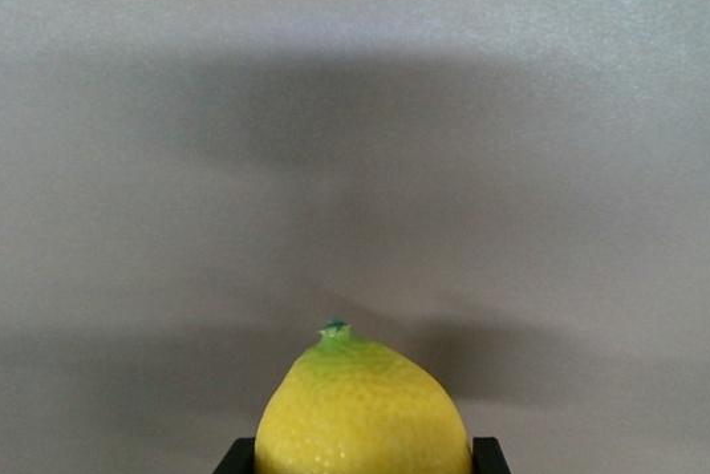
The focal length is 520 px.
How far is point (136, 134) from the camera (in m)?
0.17
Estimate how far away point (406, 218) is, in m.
0.18
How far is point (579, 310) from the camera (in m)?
0.18
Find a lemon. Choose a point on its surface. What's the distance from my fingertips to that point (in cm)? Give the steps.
Where the fingertips would meet: pixel (367, 456), depth ≈ 16.4 cm
Lemon: pixel (364, 458), depth ≈ 12.3 cm
Ahead = object depth − fingertip depth = 12.3 − 16.4 = -4.1 cm
Right of the fingertips ≈ 0.2 cm
Down from the fingertips ≈ -1.4 cm
Total distance = √(ahead² + right² + down²) = √((-4.1)² + 0.2² + (-1.4)²) = 4.3 cm
